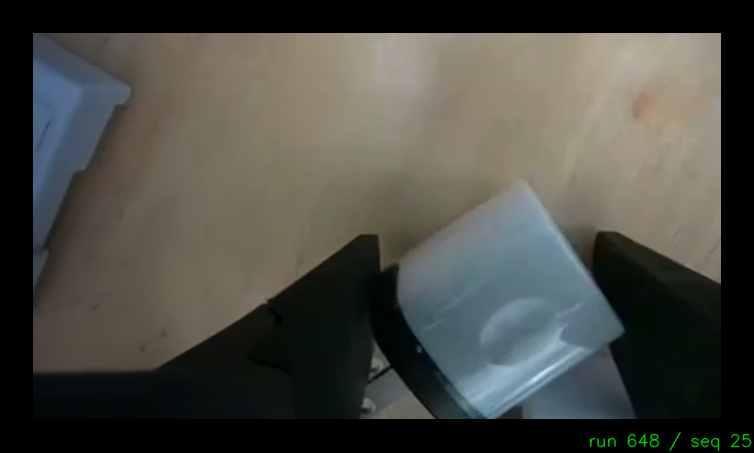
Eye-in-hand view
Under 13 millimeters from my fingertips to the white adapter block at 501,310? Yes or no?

no

